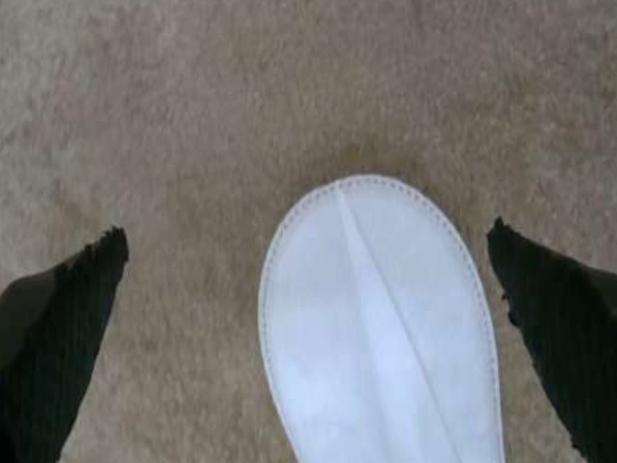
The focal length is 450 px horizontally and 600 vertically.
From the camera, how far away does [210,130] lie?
0.229m

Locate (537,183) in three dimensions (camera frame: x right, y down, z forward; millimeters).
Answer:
(104, -16, 213)

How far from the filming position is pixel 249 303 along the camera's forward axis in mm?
243

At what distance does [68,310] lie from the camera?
9.1cm

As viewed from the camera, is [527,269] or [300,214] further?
[300,214]

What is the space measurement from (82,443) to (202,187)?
0.154 m

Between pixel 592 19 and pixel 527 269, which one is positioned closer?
pixel 527 269

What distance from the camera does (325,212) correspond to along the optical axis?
0.218m

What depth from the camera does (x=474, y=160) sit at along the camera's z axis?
0.705ft

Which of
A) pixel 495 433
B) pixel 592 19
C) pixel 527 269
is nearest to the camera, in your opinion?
pixel 527 269

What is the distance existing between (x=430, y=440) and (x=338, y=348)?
0.059 meters

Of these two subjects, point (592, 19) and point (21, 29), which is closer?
point (592, 19)

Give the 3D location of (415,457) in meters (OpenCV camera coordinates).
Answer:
(0.055, 0.088, 0.234)

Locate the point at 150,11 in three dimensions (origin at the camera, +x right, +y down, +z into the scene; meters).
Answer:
(-0.081, -0.084, 0.223)

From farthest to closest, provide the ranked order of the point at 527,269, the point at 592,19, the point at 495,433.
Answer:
the point at 495,433 > the point at 592,19 > the point at 527,269

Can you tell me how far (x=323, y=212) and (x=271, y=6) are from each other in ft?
0.256

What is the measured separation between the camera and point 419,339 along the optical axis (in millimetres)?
224

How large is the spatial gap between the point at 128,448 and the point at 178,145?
0.485 ft

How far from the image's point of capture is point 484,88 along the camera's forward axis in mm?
209

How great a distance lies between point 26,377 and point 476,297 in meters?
0.193

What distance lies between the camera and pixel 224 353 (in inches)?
9.81

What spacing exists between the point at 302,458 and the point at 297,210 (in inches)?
4.20

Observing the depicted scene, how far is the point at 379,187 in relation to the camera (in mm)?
213
